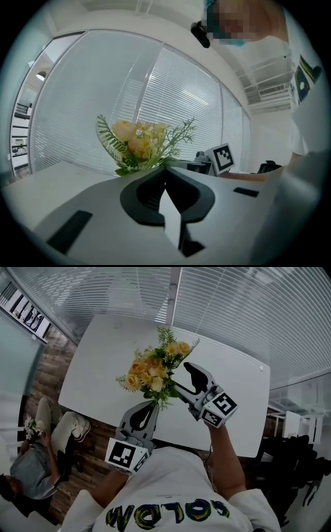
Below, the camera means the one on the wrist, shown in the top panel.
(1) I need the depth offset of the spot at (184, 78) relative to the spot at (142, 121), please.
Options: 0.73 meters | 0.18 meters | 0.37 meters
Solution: 0.18 meters
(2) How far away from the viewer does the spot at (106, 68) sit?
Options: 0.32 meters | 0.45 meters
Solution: 0.45 meters
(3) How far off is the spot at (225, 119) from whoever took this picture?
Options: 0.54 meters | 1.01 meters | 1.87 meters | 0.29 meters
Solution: 1.01 meters
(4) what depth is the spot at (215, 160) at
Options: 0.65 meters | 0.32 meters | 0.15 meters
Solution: 0.15 meters
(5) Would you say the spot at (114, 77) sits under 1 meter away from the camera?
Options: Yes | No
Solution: Yes
